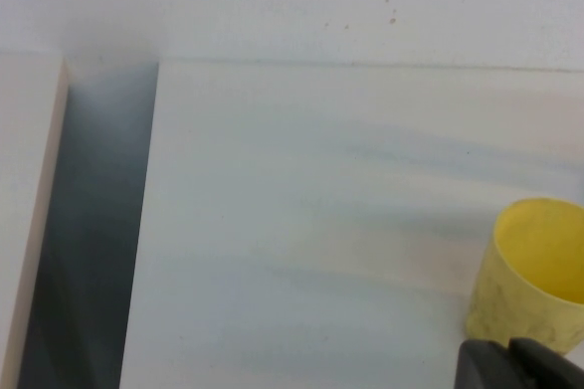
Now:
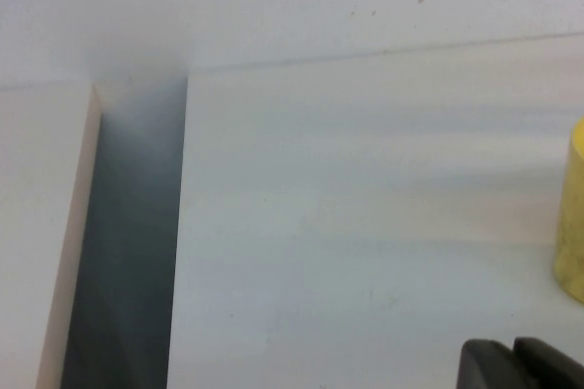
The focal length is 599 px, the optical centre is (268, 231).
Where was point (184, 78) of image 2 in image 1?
[156, 63]
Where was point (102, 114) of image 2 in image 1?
[70, 87]
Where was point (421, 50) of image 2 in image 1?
[387, 67]
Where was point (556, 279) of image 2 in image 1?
[467, 331]
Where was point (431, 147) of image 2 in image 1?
[380, 180]
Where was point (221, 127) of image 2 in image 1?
[187, 130]
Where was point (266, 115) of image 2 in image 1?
[232, 122]
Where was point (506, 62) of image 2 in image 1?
[463, 93]
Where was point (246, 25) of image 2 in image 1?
[222, 22]
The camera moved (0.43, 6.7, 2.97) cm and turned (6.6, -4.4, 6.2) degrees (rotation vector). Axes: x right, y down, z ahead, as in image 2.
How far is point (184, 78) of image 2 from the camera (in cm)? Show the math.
Match in image 1: (156, 63)
Lens distortion: small
Corrected for the turn = (156, 63) rotated by (-6.6, 4.4, -6.2) degrees = (192, 147)
Shift in y = 147 - 78 = 69 px
Pixels from centre = 147 - 231 = -84 px
Depth = (focal length * move down - pixels from centre * move ahead) / shift = (599 * 6.7 - (-84) * 2.97) / 69 = (4013.3 - (-249.48)) / 69 = 4262.78 / 69 = 61.8 cm
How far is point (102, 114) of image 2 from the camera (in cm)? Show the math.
Match in image 1: (70, 87)
Lens distortion: small
Corrected for the turn = (70, 87) rotated by (-6.6, 4.4, -6.2) degrees = (113, 179)
Shift in y = 179 - 114 = 65 px
Pixels from centre = 179 - 231 = -52 px
Depth = (focal length * move down - pixels from centre * move ahead) / shift = (599 * 6.7 - (-52) * 2.97) / 65 = (4013.3 - (-154.44)) / 65 = 4167.74 / 65 = 64.1 cm
